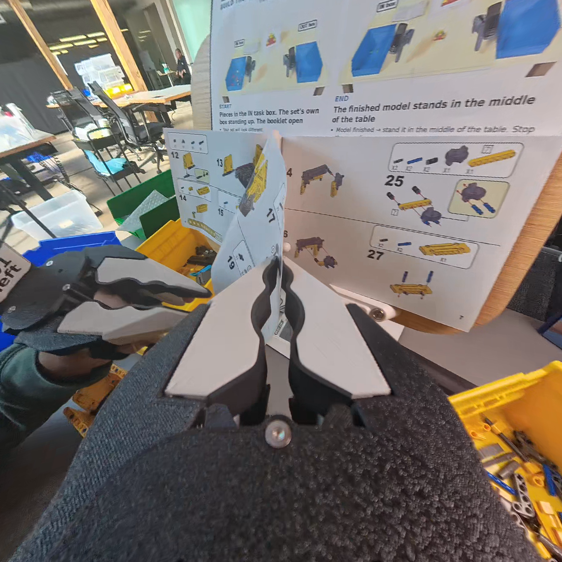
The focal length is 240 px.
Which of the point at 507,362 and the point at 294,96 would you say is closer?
the point at 294,96

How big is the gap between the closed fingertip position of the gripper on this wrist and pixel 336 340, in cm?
8.3

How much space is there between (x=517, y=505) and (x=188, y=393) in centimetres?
33.9

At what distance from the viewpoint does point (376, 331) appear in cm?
8.3

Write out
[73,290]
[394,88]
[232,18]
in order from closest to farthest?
[394,88] < [73,290] < [232,18]

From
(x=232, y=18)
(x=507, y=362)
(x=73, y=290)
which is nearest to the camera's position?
(x=73, y=290)

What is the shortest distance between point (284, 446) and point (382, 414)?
0.085 feet

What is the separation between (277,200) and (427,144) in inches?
4.55

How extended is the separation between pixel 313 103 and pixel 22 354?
0.361m

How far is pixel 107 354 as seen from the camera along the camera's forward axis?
0.671 ft

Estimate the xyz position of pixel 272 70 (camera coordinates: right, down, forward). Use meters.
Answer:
(-0.007, -0.188, 0.210)

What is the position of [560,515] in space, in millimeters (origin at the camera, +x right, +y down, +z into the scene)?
(250, 209, 210)

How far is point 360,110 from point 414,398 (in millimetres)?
201

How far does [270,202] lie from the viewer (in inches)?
5.37

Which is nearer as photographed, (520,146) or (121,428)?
(121,428)

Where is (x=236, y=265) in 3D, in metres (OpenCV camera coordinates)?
(-0.033, -0.012, 0.175)

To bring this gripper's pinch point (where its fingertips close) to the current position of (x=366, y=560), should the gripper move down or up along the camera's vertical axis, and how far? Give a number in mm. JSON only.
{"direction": "down", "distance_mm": 58}

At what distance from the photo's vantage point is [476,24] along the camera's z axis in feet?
0.441

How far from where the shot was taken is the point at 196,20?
13.882ft

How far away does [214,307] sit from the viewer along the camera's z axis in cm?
9.3

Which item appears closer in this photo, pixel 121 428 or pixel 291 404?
pixel 121 428

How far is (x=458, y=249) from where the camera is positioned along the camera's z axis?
16.6cm

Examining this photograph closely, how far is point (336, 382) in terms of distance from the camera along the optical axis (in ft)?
0.217

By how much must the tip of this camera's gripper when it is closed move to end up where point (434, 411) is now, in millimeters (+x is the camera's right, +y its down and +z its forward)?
(39, 47, -93)

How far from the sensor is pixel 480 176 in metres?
0.149

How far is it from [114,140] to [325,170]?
264.0cm

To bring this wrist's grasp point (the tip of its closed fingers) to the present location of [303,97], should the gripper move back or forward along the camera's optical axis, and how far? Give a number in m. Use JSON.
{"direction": "forward", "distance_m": 0.049}
